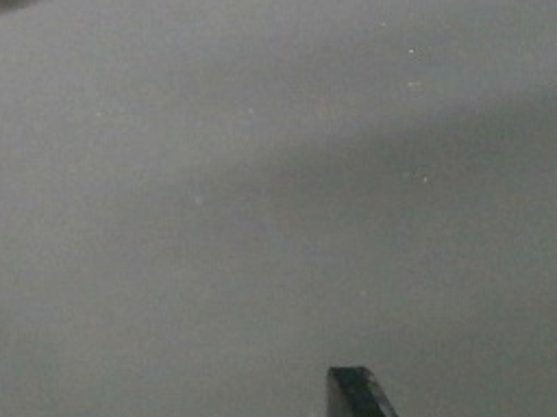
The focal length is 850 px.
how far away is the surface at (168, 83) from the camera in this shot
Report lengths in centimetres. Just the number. 51.7
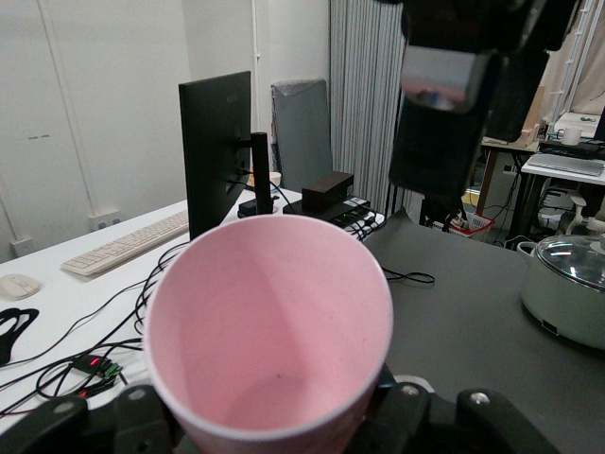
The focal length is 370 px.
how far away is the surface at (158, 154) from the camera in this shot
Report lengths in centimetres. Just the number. 240.3
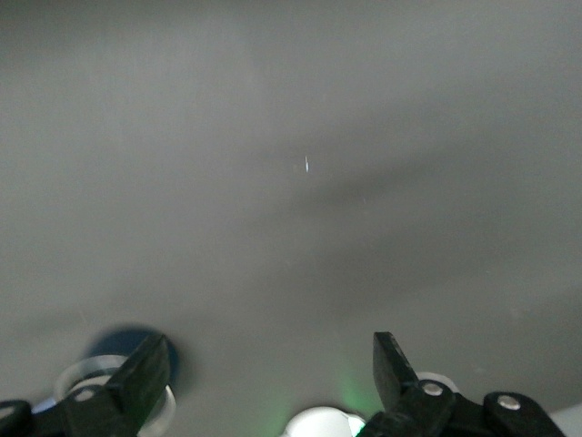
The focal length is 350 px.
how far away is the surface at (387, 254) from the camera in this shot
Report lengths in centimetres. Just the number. 61.8
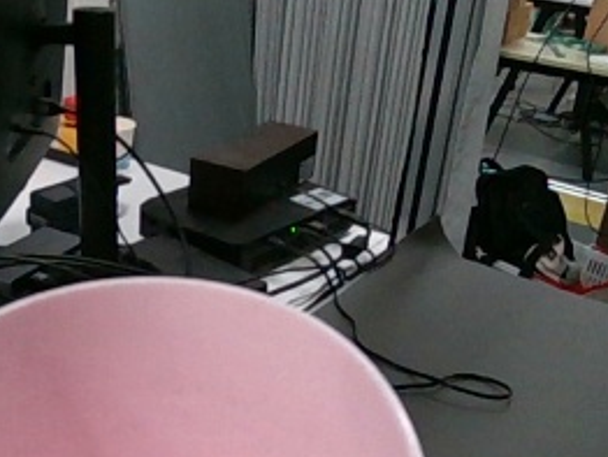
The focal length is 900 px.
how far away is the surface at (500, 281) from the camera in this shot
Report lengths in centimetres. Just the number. 117.4
